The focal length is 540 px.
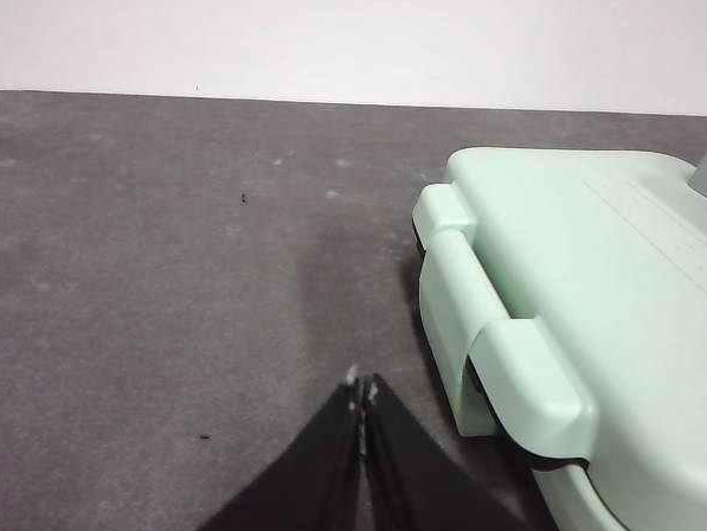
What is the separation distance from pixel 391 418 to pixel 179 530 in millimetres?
159

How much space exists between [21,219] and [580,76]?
67.0 cm

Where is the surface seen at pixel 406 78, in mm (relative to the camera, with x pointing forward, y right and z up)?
(692, 69, 240)

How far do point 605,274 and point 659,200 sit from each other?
0.095m

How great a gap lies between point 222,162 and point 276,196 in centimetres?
8.3

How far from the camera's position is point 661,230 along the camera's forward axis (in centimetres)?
26.1

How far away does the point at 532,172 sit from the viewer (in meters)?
0.316

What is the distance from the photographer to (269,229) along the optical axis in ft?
1.351

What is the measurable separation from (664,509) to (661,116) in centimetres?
73.7

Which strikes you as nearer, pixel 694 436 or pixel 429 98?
pixel 694 436

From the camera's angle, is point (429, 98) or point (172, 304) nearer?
point (172, 304)

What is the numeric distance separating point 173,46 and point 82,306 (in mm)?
421

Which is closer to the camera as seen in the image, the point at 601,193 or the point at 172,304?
the point at 601,193

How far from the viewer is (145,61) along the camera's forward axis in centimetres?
63.9

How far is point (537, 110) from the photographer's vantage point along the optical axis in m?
0.728

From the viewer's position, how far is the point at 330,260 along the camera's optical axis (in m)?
0.382

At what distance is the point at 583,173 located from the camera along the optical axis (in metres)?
0.319

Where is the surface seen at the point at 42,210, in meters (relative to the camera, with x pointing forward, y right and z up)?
(0.413, -0.235, 0.042)

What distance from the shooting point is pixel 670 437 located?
0.158 m

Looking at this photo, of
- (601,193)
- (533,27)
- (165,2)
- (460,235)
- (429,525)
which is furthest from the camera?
(533,27)

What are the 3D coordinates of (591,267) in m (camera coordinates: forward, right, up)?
(0.231, 0.103, -0.001)

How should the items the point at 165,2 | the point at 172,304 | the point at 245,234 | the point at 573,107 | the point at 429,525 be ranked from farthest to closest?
the point at 573,107 > the point at 165,2 > the point at 245,234 > the point at 172,304 > the point at 429,525

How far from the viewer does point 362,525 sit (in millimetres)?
219
